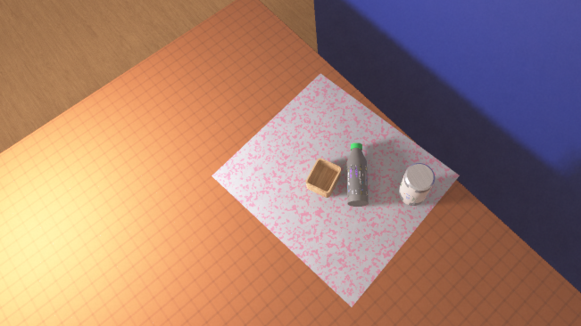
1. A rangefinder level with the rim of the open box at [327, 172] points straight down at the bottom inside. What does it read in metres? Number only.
0.033
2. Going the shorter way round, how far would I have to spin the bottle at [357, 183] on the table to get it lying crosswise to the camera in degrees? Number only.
88
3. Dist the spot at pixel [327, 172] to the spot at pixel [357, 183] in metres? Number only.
0.099
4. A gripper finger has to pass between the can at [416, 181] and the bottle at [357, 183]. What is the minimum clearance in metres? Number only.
0.077
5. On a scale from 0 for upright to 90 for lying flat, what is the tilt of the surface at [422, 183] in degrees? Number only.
89
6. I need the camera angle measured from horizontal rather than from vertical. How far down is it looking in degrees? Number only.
67
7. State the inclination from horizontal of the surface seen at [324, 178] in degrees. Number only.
0
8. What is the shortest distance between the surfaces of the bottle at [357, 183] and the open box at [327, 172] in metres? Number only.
0.015
